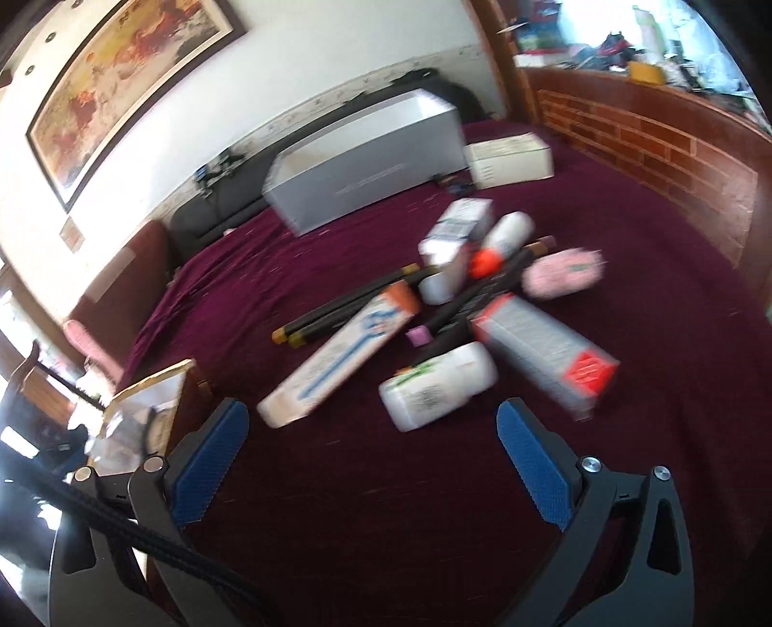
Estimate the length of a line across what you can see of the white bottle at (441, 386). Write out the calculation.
Actual size ≈ 3.2 cm
Edges: (428, 360), (453, 411)
Size in pixels = sqrt((453 - 428)^2 + (411 - 360)^2) = 57 px
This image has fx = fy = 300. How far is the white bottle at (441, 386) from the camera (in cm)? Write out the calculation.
Distance = focal length * actual size / size in pixels = 300 * 3.2 / 57 = 16.8 cm
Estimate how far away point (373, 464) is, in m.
0.168
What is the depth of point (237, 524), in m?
0.165
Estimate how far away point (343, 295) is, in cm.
27.1
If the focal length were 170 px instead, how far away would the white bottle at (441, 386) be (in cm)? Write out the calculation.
Distance = focal length * actual size / size in pixels = 170 * 3.2 / 57 = 9.5 cm
